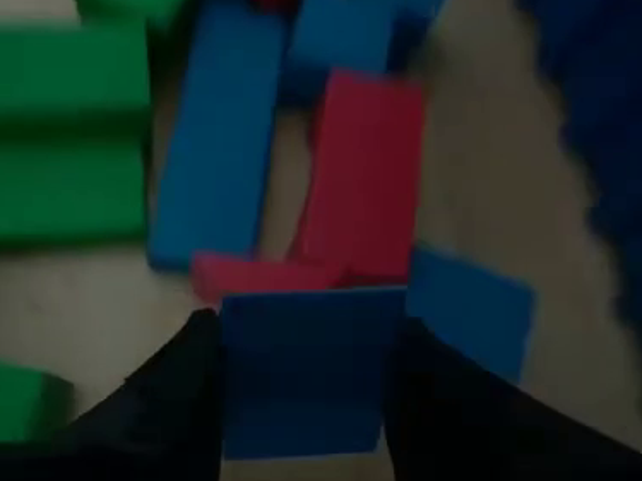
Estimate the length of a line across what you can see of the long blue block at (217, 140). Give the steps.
Physical size ~ 3.0 cm
Edge pixels: (170, 133), (270, 148)
Size in pixels = sqrt((270 - 170)**2 + (148 - 133)**2) = 101 px
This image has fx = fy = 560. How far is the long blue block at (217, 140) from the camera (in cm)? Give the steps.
Depth = focal length * physical size / size in pixels = 560 * 3.0 / 101 = 16.6 cm
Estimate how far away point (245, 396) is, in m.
0.107
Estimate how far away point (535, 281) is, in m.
0.186
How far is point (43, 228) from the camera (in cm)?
15.5
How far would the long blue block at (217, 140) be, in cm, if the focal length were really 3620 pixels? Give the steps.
Depth = focal length * physical size / size in pixels = 3620 * 3.0 / 101 = 107.5 cm
